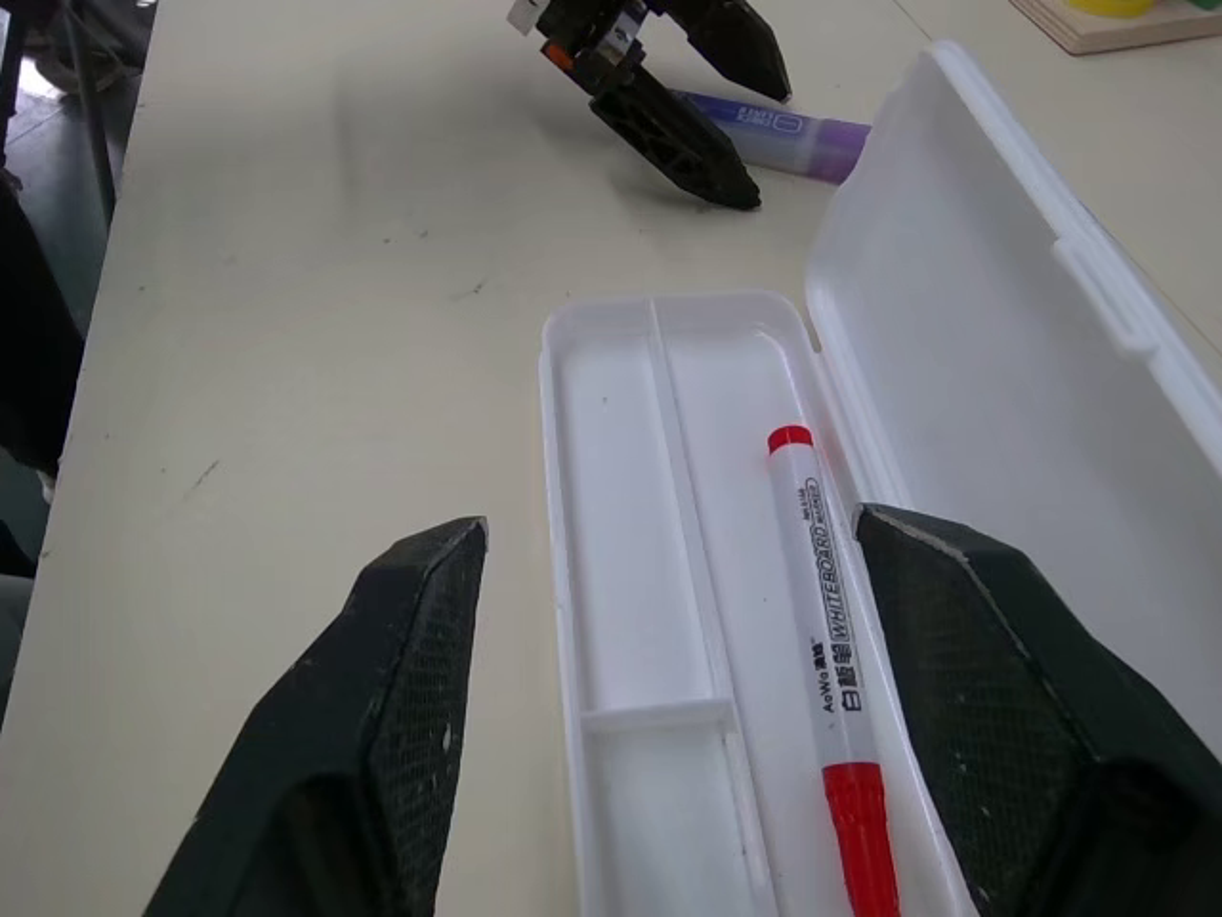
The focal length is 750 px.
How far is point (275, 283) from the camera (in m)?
0.26
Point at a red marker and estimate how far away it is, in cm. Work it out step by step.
Pixel: (825, 621)
Opposite edges: (804, 678), (860, 667)
Size in the image = √((860 - 804)² + (678 - 667)²) = 57 px
True size ≈ 1.3 cm
Distance = focal length × true size / size in the image = 750 × 1.3 / 57 = 17.1 cm
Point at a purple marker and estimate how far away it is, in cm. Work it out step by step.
Pixel: (816, 148)
Opposite edges: (763, 164), (773, 109)
Size in the image = √((773 - 763)² + (164 - 109)²) = 56 px
True size ≈ 2.4 cm
Distance = focal length × true size / size in the image = 750 × 2.4 / 56 = 32.1 cm
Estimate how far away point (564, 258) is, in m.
0.27
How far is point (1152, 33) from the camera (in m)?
0.36
